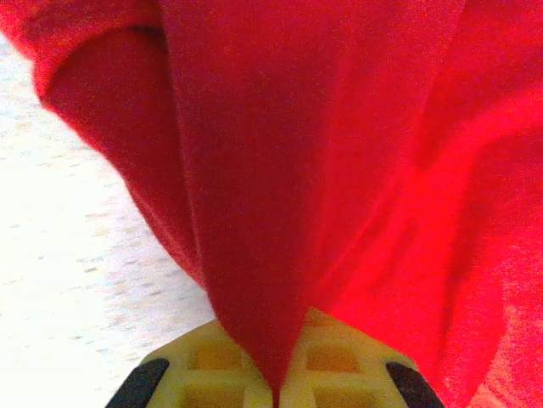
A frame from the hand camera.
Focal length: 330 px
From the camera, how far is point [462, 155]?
The distance between the lens and point [462, 155] is 6.1 in.
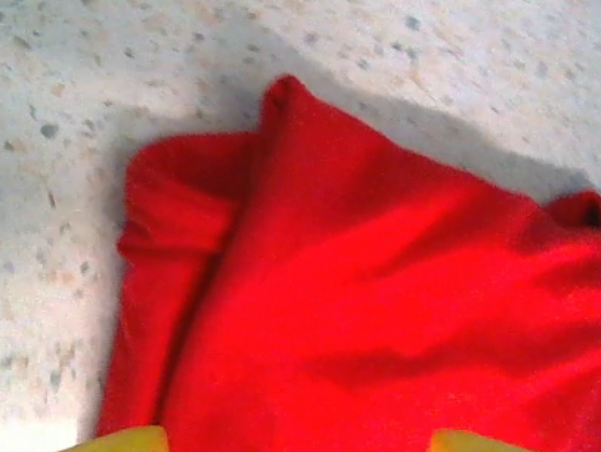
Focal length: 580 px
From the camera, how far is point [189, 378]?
The distance between the lens and point [189, 378] is 5.3 in.
